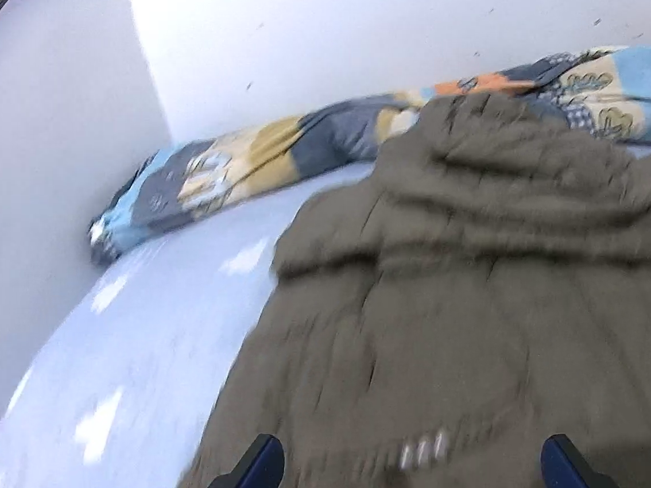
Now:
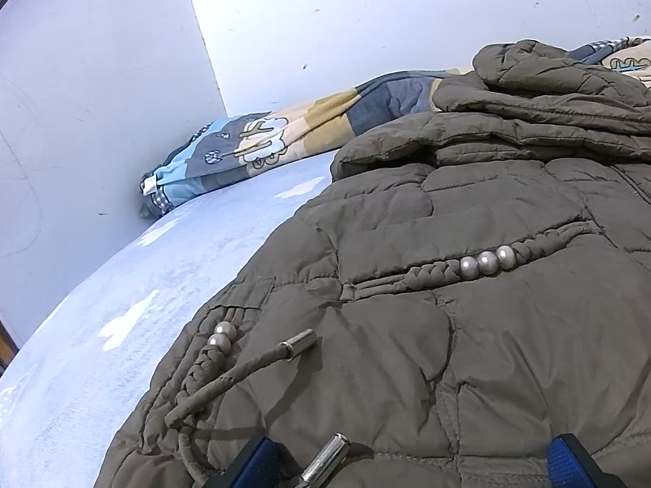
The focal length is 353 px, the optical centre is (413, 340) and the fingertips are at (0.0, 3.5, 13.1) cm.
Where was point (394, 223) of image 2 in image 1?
[338, 393]
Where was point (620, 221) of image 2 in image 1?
[559, 391]
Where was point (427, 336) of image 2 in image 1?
out of view
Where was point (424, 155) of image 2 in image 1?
[366, 258]
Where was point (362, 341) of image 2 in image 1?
out of view
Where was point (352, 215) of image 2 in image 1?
[297, 372]
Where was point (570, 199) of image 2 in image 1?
[511, 354]
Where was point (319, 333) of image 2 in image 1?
out of view
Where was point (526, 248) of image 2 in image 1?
[462, 433]
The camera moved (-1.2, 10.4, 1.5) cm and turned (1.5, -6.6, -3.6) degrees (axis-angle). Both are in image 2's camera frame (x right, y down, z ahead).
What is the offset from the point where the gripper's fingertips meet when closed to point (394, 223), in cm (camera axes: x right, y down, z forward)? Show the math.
Same point in image 1: (338, 393)
Lens distortion: small
Without the rotation = (338, 393) rotated by (-1.5, 6.6, 3.6) degrees = (376, 398)
Disparity in y = 398 − 223 = 175 px
Pixels from centre = 398 − 340 = 58 px
Depth = (focal length × move down − pixels from centre × move ahead) / disparity = (353 × 10.4 − 58 × 1.5) / 175 = (3671.2 − 87) / 175 = 3584.2 / 175 = 20.5 cm
Right of the camera ≈ -1.1 cm
Down from the camera ≈ -7.1 cm
From the fingertips = (right, down, depth) − fingertips = (-1.1, -7.1, 20.5) − (0.0, 3.5, 13.1) = (-1.1, -10.6, 7.4) cm
Between the fingers? no
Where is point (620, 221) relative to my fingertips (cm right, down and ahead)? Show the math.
Same point in image 1: (559, 391)
Lens distortion: too large to triangulate
Depth ≈ 15.9 cm
Right of the camera ≈ 11.2 cm
Down from the camera ≈ -6.4 cm
From the fingertips = (right, down, depth) − fingertips = (11.2, -6.4, 15.9) − (0.0, 3.5, 13.1) = (11.2, -9.9, 2.8) cm
Between the fingers? no
